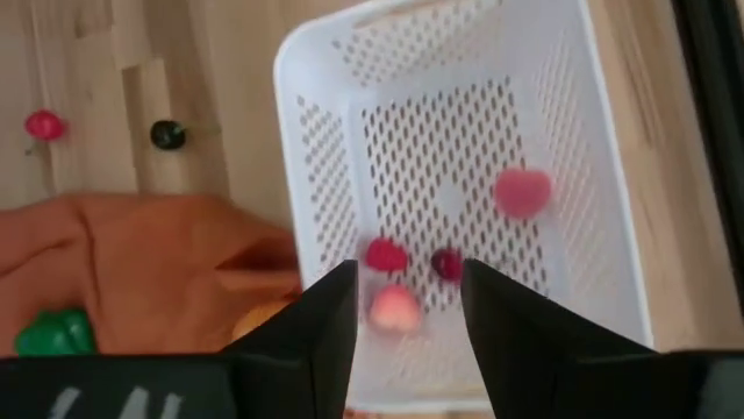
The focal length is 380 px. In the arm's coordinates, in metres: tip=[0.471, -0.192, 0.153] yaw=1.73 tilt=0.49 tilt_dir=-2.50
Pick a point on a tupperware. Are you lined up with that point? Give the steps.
Tupperware: at (466, 175)
Where the gripper would land: (448, 253)
Offset right in the picture ~ 0.012 m
Offset up in the picture ~ 0.052 m
Picture right, in the arm's axes = (cos(yaw), sin(yaw)) = (cos(1.73), sin(1.73)) = (-0.159, 0.987)
Picture up, in the arm's axes = (-sin(yaw), cos(yaw)) = (-0.987, -0.159)
Move = offset right * picture right + offset up * picture up = 0.012 * (-0.159, 0.987) + 0.052 * (-0.987, -0.159) = (-0.053, 0.004) m
Goal = tip + move = (0.471, -0.192) + (-0.053, 0.004) = (0.418, -0.188) m
Distance to move = sqrt((-0.053)**2 + 0.004**2) = 0.053 m
Lined up (within 0.02 m)? 0.053 >= 0.02, so no
